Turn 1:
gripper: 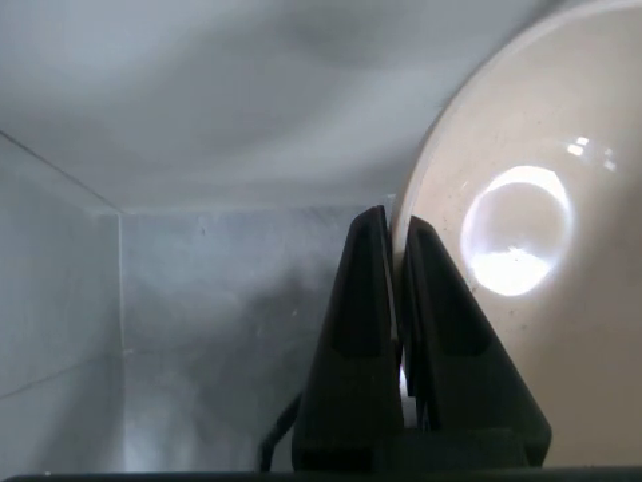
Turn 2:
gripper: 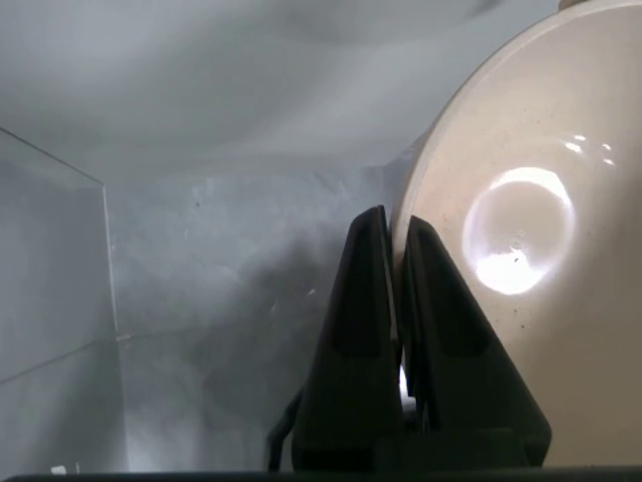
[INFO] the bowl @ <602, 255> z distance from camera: 16.7 cm.
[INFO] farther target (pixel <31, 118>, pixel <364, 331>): Pixel <31, 118>.
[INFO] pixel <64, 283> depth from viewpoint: 53.0 cm.
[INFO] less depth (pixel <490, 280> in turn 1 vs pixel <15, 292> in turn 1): Pixel <490, 280> in turn 1.
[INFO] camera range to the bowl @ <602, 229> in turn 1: 16.3 cm.
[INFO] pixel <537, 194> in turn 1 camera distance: 16.2 cm.
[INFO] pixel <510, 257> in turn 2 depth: 17.0 cm.
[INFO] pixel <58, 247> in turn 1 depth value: 51.4 cm.
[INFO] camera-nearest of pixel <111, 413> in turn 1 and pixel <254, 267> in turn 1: Pixel <111, 413> in turn 1.
